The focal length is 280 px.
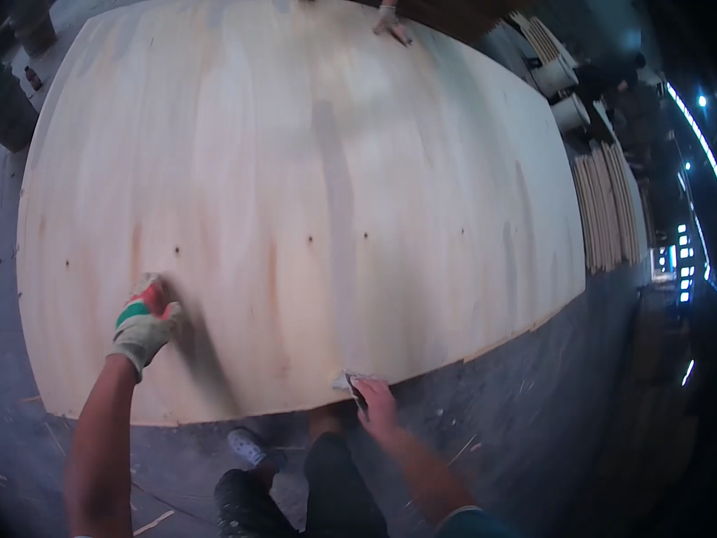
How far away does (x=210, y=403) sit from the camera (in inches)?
18.83

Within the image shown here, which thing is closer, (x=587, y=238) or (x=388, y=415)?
(x=388, y=415)

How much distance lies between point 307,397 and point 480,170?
86.4cm

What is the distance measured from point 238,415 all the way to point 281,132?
2.108 feet

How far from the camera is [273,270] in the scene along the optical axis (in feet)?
1.777

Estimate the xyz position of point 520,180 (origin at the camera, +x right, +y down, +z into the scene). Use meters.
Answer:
(0.678, -0.355, 0.953)

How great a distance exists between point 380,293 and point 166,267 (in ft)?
1.560

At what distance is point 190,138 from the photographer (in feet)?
1.527

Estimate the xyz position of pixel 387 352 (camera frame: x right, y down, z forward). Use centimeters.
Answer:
(7.1, 20.3, 64.5)

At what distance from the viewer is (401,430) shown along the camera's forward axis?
0.519m

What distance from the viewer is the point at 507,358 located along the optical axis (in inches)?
71.37

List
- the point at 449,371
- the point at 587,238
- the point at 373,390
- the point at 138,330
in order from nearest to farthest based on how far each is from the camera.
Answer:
the point at 138,330
the point at 373,390
the point at 449,371
the point at 587,238

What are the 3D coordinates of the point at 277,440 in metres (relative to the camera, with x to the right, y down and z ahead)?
(-0.353, 0.795, 1.044)

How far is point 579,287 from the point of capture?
1.309 metres

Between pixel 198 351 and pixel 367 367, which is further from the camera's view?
pixel 367 367

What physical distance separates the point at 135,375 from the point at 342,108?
711 mm

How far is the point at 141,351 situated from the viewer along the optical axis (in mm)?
290

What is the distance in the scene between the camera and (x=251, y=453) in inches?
36.51

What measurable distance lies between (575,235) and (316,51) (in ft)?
5.258

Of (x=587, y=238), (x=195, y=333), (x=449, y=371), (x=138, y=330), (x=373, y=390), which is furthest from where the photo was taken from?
(x=587, y=238)

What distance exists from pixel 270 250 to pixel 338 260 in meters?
0.149

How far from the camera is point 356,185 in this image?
2.036 feet

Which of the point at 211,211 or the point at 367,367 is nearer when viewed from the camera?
the point at 211,211
